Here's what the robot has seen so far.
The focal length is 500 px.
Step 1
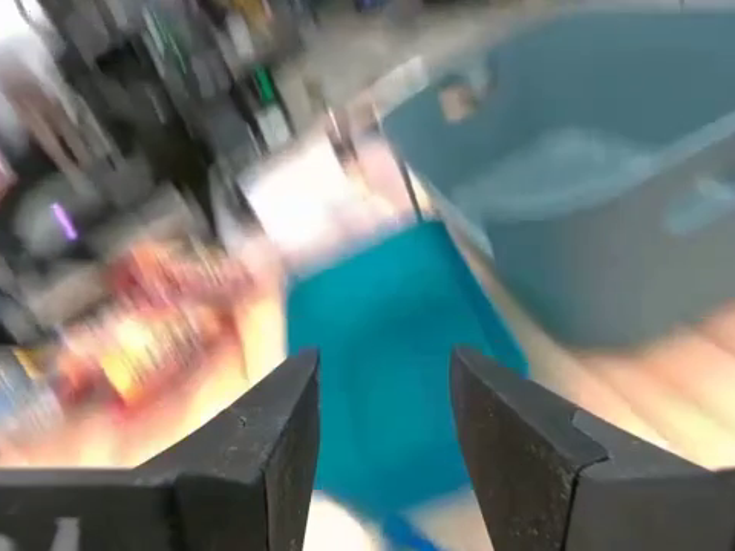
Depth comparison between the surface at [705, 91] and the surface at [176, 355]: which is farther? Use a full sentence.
Between the surface at [705, 91] and the surface at [176, 355], the more distant from the lens is the surface at [176, 355].
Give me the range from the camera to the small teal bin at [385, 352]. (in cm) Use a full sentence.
From the lens, the small teal bin at [385, 352] is about 35.9 centimetres away.
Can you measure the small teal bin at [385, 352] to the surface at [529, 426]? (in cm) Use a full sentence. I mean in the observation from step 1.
Taking depth into account, the small teal bin at [385, 352] and the surface at [529, 426] are 29.0 centimetres apart.
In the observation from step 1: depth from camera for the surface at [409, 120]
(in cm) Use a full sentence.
In camera coordinates, the surface at [409, 120] has a depth of 42.5 centimetres.
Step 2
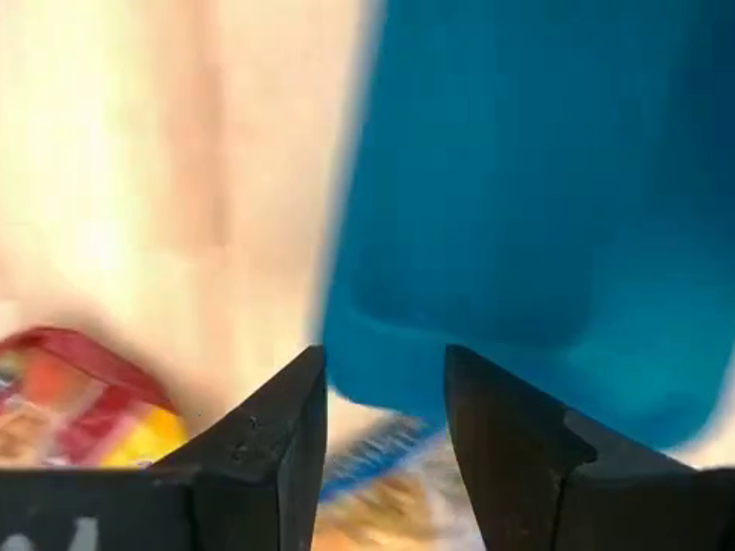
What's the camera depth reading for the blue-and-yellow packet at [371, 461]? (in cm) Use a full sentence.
The estimated depth of the blue-and-yellow packet at [371, 461] from the camera is 21.9 centimetres.
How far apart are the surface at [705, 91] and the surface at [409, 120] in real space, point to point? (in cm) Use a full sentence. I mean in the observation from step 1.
In the real scene, the surface at [705, 91] and the surface at [409, 120] are separated by 20.7 centimetres, point to point.
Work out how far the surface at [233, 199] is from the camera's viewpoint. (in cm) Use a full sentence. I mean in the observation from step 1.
The distance between the lens and the surface at [233, 199] is 68.0 centimetres.
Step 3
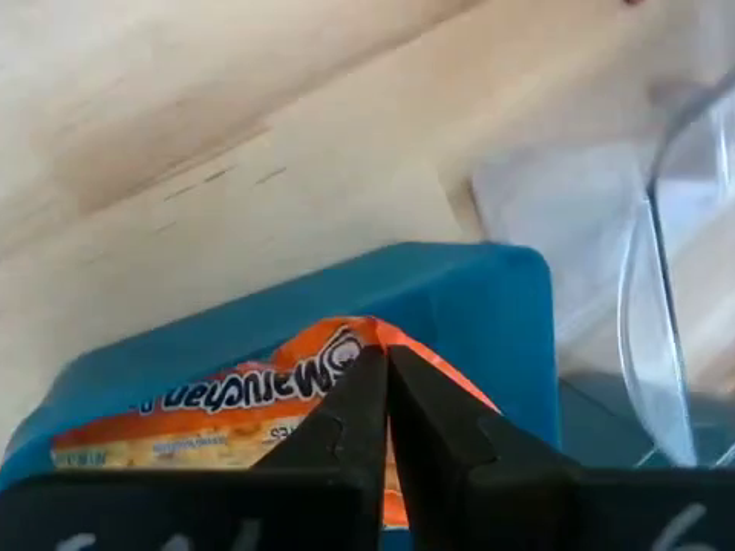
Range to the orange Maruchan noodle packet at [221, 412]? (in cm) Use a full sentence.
The orange Maruchan noodle packet at [221, 412] lies at roughly 13.4 centimetres from the camera.
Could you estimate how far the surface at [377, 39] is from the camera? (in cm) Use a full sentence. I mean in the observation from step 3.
Relative to the camera, the surface at [377, 39] sits at a depth of 20.7 centimetres.
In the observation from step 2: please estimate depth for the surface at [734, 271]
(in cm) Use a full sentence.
The surface at [734, 271] lies at roughly 21.0 centimetres from the camera.
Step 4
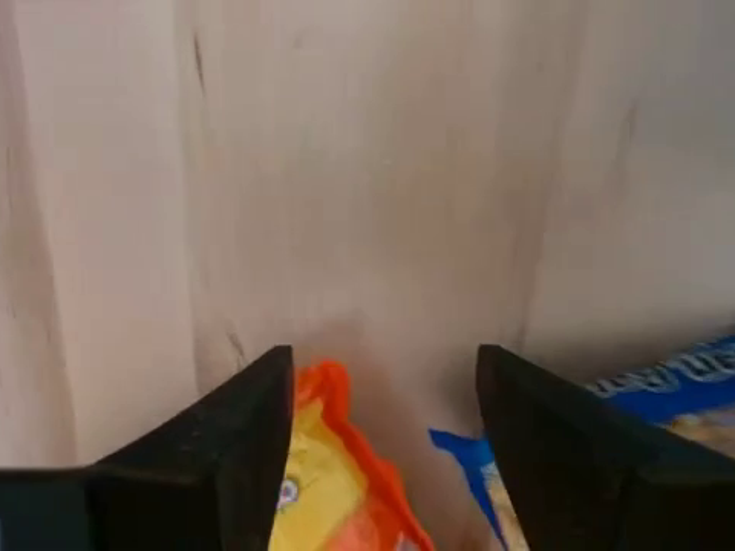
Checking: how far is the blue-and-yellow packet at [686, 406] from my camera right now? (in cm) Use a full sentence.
The distance from the camera to the blue-and-yellow packet at [686, 406] is 11.6 centimetres.
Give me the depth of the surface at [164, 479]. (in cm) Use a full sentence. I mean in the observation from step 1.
The distance from the camera to the surface at [164, 479] comes out to 3.3 centimetres.
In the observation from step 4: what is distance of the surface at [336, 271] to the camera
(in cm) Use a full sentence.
Looking through the camera, the surface at [336, 271] is about 12.7 centimetres away.
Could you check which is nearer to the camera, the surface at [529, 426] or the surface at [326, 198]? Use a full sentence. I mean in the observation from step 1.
Between the surface at [529, 426] and the surface at [326, 198], the one more in the foreground is the surface at [529, 426].
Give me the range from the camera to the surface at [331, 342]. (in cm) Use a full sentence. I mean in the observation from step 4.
Looking through the camera, the surface at [331, 342] is about 13.5 centimetres away.
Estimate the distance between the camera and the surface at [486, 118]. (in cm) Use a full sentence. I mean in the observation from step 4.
The surface at [486, 118] has a depth from the camera of 11.2 centimetres.
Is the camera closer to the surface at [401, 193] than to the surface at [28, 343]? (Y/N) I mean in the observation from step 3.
N
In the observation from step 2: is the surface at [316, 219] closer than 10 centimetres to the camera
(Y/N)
N
